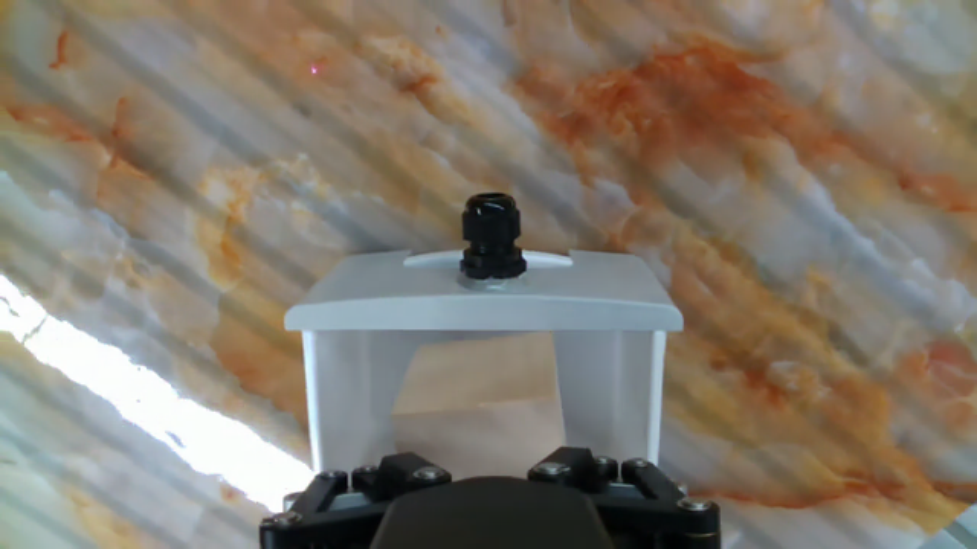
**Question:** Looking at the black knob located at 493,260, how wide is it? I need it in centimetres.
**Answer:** Probably around 2.4cm.

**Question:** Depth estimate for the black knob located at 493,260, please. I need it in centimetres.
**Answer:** Its depth is about 29.5cm.

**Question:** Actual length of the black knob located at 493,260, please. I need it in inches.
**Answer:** Roughly 1.4in.

